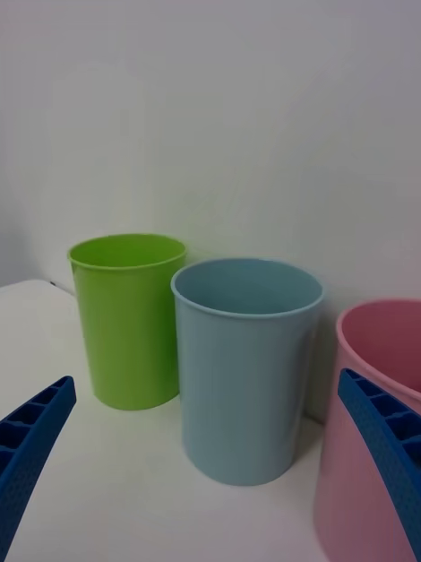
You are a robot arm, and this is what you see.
point <164, 214> depth - 567 mm
point <14, 123> z distance from camera - 795 mm
distance between point <100, 349> and point <112, 270> - 127 mm
depth excess of point <100, 349> over point <299, 157> - 78 mm
camera-to-point <145, 135> distance - 544 mm
point <233, 457> distance to camera - 386 mm
range point <164, 214> to point <233, 457> - 366 mm
